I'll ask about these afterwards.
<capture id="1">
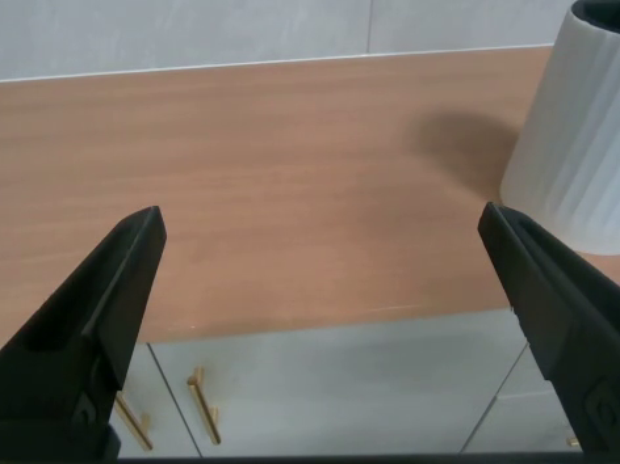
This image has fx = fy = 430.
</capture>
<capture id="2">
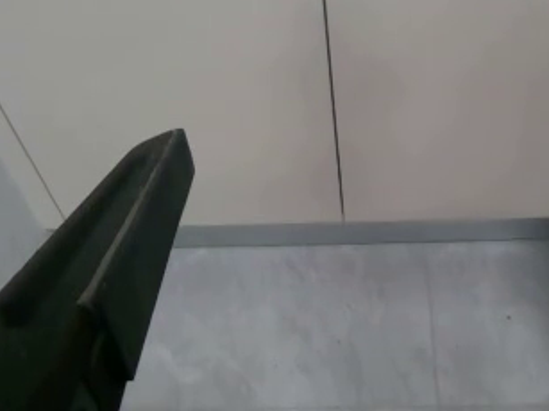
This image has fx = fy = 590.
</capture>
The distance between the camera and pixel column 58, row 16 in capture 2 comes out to 646mm.
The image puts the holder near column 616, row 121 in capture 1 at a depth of 352mm.
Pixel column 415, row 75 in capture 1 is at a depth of 769mm.
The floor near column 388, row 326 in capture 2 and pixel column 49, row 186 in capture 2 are 526mm apart.
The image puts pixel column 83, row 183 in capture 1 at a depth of 520mm.
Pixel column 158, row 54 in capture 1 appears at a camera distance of 775mm.
